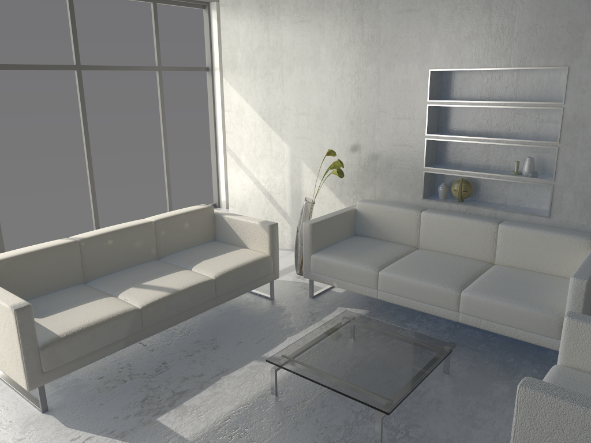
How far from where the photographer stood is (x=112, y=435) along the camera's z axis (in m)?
2.41

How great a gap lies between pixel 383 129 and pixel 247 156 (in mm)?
1571

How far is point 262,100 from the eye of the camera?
4.87 metres

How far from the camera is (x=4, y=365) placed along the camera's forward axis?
263 cm

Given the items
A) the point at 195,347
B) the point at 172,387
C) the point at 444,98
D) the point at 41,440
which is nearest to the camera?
the point at 41,440

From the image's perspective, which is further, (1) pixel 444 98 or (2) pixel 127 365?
(1) pixel 444 98

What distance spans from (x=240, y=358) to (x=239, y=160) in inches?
103

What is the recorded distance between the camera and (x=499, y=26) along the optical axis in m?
3.41

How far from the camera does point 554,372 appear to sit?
2.21 m

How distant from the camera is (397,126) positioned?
404 centimetres

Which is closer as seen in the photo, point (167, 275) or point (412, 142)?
point (167, 275)

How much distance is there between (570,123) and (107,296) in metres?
3.08

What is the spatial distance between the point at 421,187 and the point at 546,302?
4.61ft

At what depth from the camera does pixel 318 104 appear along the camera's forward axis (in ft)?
14.7

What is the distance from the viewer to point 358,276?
3.55 meters

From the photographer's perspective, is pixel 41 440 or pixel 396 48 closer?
pixel 41 440

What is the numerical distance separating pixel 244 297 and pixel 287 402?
1384 millimetres

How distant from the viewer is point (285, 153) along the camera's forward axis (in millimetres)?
4823

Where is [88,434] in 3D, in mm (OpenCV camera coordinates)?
(-979, 1009, 2422)

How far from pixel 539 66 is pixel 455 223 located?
3.82ft

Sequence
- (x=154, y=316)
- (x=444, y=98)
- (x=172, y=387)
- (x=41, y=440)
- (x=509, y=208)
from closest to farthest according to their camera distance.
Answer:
(x=41, y=440) → (x=172, y=387) → (x=154, y=316) → (x=509, y=208) → (x=444, y=98)

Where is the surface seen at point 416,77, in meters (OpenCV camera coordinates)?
(0.91, -1.09, 3.85)

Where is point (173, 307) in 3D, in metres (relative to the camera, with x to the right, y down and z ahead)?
(-0.74, 0.52, 3.10)
